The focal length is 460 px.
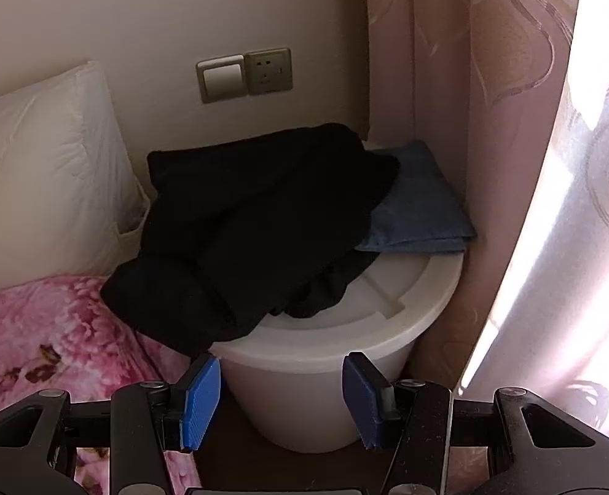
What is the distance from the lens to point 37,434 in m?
0.065

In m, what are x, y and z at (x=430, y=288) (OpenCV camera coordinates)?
(0.171, 0.054, 0.604)

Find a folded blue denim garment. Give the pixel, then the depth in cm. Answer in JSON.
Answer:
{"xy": [418, 208], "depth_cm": 65.4}

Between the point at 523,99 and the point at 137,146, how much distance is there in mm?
622

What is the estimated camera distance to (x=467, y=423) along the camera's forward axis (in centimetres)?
8.5

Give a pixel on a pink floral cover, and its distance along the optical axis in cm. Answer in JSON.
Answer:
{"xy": [19, 338], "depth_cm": 61.0}

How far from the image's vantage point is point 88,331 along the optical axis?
2.037 feet

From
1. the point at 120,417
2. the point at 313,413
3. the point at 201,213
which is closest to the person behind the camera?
the point at 120,417

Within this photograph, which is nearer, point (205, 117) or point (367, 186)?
point (367, 186)

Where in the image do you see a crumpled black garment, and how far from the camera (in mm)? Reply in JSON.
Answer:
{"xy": [253, 227], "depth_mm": 567}

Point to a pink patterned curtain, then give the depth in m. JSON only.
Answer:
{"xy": [491, 43], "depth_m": 0.452}

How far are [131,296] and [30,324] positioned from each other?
0.232m

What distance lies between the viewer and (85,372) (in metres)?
0.574

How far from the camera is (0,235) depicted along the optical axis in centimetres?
58.4

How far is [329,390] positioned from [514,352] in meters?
0.258

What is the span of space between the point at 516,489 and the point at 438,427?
0.84 inches

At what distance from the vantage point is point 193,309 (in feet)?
1.782

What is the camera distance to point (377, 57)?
28.32 inches

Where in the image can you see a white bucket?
[332,380]

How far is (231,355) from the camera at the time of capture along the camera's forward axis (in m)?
0.553

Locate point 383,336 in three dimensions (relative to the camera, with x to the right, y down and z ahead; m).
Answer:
(0.100, 0.111, 0.561)

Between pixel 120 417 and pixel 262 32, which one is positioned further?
pixel 262 32
